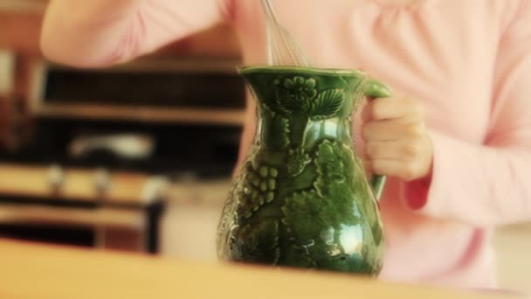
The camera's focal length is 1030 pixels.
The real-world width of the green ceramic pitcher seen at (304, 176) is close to 7.9 inches.
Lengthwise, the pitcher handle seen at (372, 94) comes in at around 5.2 inches.
